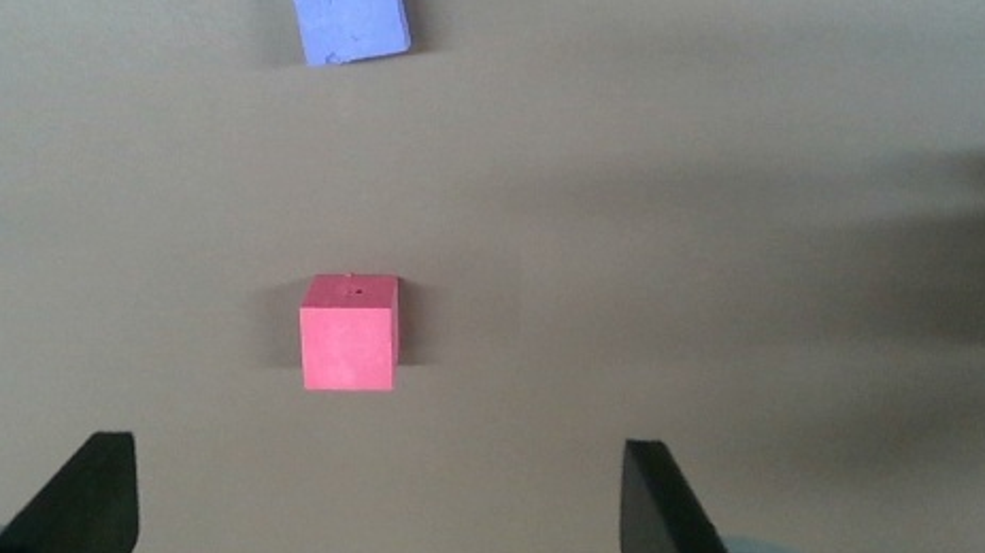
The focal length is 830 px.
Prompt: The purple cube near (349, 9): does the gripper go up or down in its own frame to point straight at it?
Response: up

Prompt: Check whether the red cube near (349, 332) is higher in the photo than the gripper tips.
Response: yes

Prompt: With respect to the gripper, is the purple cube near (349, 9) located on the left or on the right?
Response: left

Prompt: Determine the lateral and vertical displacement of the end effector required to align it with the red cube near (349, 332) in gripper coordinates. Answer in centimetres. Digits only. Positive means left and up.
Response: (4.4, -7.4)

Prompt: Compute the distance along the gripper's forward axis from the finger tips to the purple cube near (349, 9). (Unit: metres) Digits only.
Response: 0.343

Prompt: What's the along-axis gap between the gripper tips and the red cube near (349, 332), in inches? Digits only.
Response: 14.6

